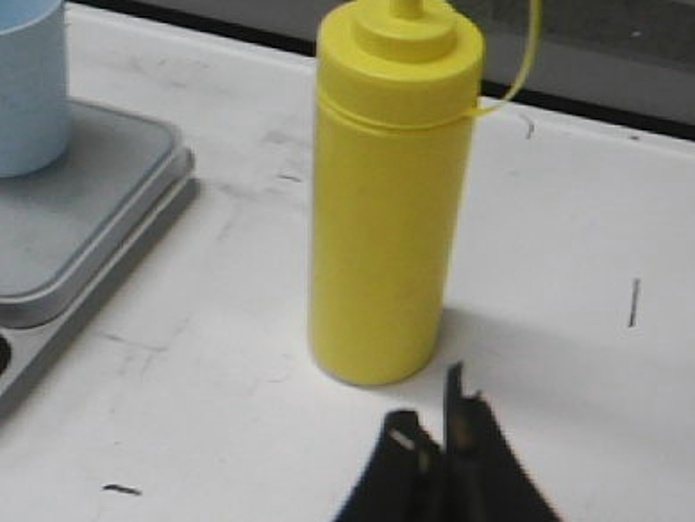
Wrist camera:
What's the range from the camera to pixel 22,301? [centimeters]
About 39.0 cm
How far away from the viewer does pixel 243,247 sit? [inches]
About 18.7 in
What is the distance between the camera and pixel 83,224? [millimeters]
About 427 mm
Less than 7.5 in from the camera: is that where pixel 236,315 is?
Nope
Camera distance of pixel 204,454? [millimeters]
About 379 mm
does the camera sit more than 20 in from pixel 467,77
Nope
